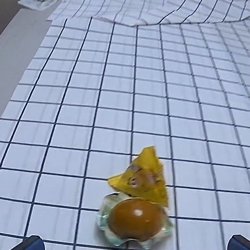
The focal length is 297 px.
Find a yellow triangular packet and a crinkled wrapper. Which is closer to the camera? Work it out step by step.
Yellow triangular packet: at (141, 177), depth ≈ 27.9 cm
Crinkled wrapper: at (135, 220), depth ≈ 25.1 cm
Depths: 25.1 < 27.9
Closer to the camera: crinkled wrapper
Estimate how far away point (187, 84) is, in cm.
44.2
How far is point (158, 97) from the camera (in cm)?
41.0
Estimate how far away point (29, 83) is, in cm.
39.5
